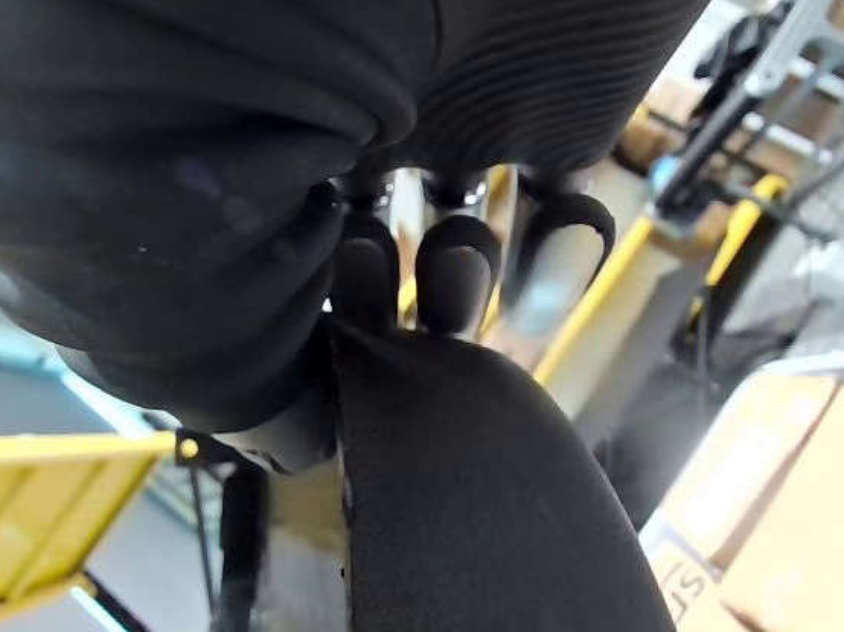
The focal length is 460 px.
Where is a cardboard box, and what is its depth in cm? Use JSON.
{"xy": [780, 414], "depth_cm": 46.9}
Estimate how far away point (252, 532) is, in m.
0.158
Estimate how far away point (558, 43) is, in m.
0.064
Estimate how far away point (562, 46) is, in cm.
6.5
